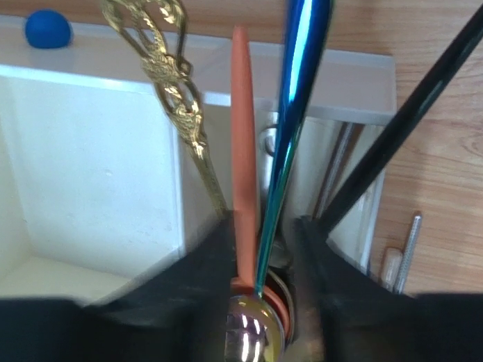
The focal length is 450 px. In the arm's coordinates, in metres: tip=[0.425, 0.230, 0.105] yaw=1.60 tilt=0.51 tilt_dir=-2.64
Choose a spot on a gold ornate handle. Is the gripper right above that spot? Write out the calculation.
Gold ornate handle: at (161, 66)
Going straight down, the gripper lands at: (308, 134)
Offset right in the image ≈ -0.032 m
Offset up in the image ≈ 0.050 m
Image right, in the arm's axes = (cos(yaw), sin(yaw)) = (cos(1.60), sin(1.60)) = (-0.029, 1.000)
Image up, in the arm's axes = (-sin(yaw), cos(yaw)) = (-1.000, -0.029)
Move = offset right × image right + offset up × image up = -0.032 × (-0.029, 1.000) + 0.050 × (-1.000, -0.029) = (-0.049, -0.033) m
Goal = tip + move = (0.425, 0.230) + (-0.049, -0.033) = (0.376, 0.197) m
Length of the move = √((-0.049)² + (-0.033)²) = 0.059 m
Lined up (within 0.02 m)? 0.059 ≥ 0.02, so no
